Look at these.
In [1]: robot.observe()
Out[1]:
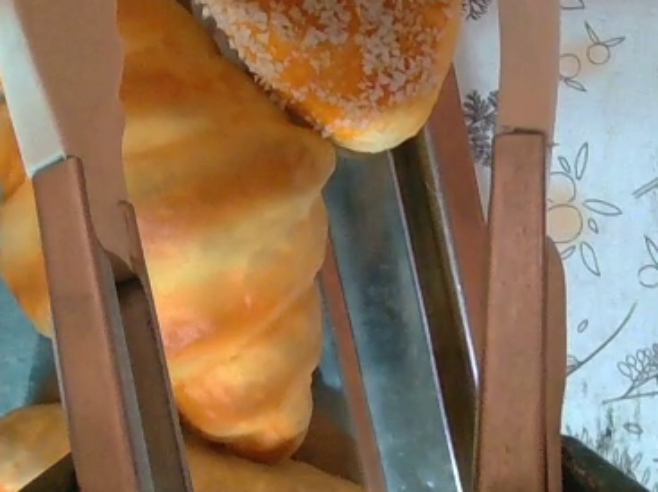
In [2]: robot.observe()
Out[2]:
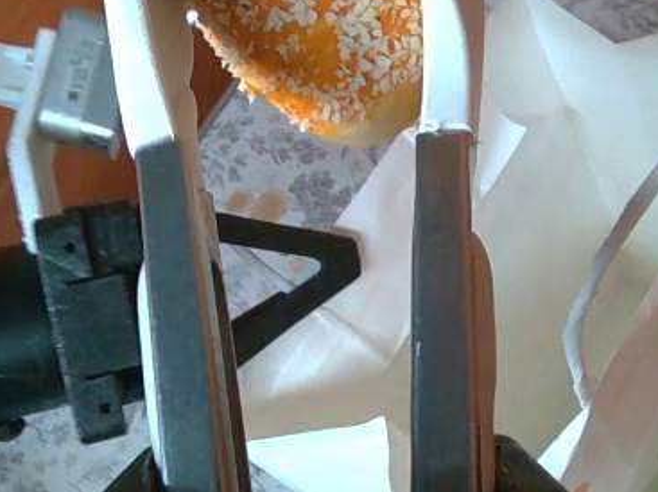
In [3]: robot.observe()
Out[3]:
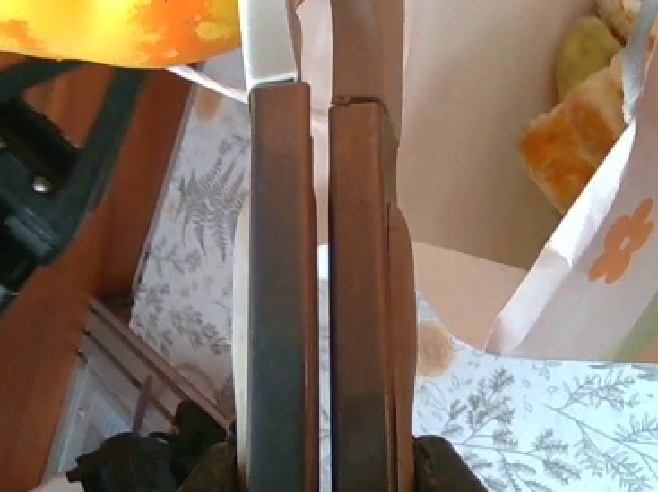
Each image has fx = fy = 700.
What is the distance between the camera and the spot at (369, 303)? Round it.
8 centimeters
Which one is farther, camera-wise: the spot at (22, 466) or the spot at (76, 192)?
the spot at (22, 466)
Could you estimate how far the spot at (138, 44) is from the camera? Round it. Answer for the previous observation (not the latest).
10 centimeters
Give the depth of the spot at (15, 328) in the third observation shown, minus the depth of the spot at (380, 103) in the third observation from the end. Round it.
63 centimeters
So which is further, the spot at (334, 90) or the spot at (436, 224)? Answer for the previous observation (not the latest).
the spot at (334, 90)
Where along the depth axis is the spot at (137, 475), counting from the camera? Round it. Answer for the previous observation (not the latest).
8 centimeters
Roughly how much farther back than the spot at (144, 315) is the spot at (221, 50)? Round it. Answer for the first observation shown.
8 centimeters
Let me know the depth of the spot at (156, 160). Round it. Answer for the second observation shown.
9 centimeters
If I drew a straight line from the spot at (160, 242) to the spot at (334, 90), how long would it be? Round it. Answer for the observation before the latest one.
4 centimeters
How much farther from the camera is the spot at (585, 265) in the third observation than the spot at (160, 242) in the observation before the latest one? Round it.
8 centimeters
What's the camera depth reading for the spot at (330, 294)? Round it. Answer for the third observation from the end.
19 centimeters
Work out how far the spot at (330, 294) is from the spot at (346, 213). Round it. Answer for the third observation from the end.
2 centimeters
